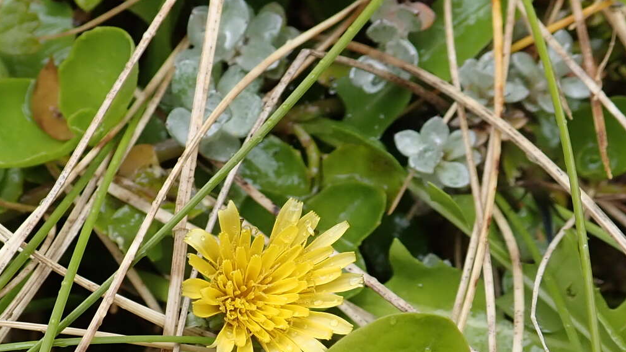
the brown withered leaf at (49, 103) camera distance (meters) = 0.17
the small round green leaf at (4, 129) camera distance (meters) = 0.17
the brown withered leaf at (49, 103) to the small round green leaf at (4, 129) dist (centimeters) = 1
